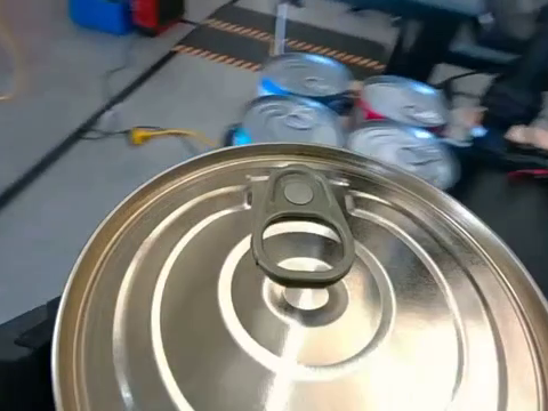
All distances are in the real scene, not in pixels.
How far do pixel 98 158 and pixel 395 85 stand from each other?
166.4 centimetres

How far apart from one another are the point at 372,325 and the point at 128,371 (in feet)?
0.161

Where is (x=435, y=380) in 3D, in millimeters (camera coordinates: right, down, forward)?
(31, 34, 73)

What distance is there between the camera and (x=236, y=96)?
232.7cm

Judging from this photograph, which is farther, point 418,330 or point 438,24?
point 438,24

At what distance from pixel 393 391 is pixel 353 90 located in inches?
13.27

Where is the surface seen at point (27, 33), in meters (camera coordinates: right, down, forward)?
(-1.719, -1.199, 2.476)

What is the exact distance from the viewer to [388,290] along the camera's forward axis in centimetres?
8.1

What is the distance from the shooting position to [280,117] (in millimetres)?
313

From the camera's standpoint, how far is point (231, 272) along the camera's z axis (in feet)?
0.262

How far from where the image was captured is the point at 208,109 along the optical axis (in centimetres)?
218.0

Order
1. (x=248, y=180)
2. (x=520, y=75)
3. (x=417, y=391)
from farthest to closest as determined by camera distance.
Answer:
(x=520, y=75), (x=248, y=180), (x=417, y=391)

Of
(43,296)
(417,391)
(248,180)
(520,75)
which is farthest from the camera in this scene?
(43,296)

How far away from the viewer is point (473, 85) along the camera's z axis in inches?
34.10

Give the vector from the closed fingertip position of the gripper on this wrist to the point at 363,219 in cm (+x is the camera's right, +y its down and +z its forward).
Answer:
(1.7, -1.7, -2.0)

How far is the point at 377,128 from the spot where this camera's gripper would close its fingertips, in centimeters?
24.6

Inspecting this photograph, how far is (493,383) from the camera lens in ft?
0.258

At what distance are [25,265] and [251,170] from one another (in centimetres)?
150.4

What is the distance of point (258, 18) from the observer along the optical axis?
315.7cm

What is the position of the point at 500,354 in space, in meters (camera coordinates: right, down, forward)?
(0.047, 0.031, 0.078)

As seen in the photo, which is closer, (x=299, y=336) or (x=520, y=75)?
(x=299, y=336)

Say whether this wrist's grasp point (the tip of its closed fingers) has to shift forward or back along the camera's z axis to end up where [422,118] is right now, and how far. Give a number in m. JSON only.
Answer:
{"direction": "forward", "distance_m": 0.244}

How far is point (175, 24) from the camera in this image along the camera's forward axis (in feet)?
9.567

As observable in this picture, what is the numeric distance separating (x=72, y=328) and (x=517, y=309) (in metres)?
0.087

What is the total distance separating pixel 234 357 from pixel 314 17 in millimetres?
3599

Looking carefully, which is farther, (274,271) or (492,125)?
(492,125)

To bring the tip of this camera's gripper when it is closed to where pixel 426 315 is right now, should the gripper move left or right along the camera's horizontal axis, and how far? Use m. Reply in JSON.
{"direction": "right", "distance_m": 0.028}
